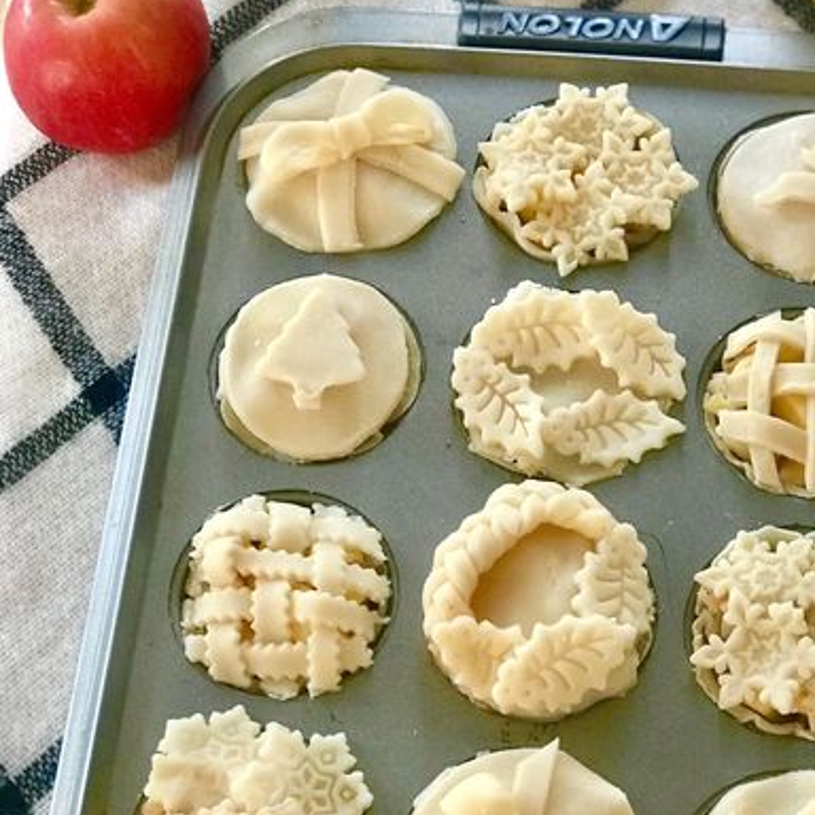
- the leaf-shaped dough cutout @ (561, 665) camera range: 77.8 cm.
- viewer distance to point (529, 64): 88.7 cm.
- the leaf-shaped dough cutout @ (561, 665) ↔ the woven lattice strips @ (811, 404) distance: 12.1 cm.
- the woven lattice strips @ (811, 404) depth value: 81.6 cm.
